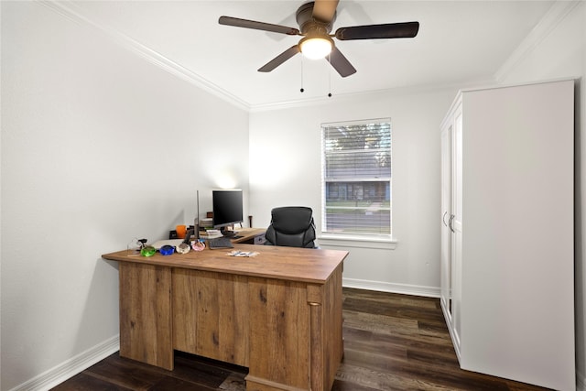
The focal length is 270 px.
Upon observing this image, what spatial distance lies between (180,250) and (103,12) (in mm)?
1920

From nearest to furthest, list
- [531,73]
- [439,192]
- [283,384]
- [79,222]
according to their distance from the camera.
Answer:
[283,384] < [79,222] < [531,73] < [439,192]

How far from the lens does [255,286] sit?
182 centimetres

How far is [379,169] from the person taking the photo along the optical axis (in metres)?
3.85

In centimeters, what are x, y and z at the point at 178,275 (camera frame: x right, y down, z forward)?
(-88, 61, 210)

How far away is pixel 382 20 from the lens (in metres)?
2.15

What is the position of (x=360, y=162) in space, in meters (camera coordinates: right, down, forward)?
(0.97, -0.48, 3.95)

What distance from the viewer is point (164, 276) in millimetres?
2111

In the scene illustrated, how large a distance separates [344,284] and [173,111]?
3.16 metres

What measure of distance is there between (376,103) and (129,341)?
3.81 m

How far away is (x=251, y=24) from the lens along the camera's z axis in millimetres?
1730

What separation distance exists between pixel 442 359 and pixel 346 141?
2.81 m

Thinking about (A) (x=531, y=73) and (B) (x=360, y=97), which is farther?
(B) (x=360, y=97)

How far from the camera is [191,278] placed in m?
2.06

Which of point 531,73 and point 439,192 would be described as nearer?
point 531,73

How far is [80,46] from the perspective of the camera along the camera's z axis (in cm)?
210

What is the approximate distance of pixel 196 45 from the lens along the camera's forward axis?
2.53 metres

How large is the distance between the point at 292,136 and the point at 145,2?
2557 mm

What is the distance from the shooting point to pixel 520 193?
192cm

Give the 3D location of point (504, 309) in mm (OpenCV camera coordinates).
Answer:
(1512, 813, 1961)

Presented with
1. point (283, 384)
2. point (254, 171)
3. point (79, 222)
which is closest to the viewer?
point (283, 384)

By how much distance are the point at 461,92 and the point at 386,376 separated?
2181 millimetres

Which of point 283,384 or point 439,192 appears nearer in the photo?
point 283,384
